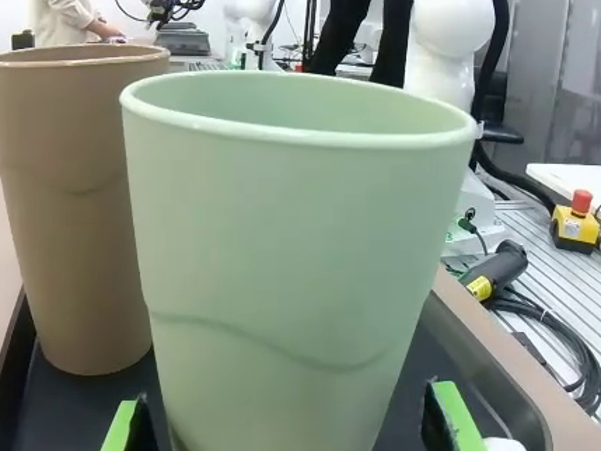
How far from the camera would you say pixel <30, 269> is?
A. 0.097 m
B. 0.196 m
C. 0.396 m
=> B
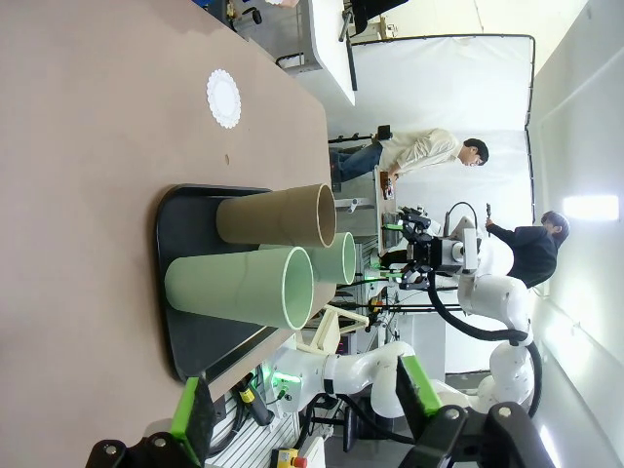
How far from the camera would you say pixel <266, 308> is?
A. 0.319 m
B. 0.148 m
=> A
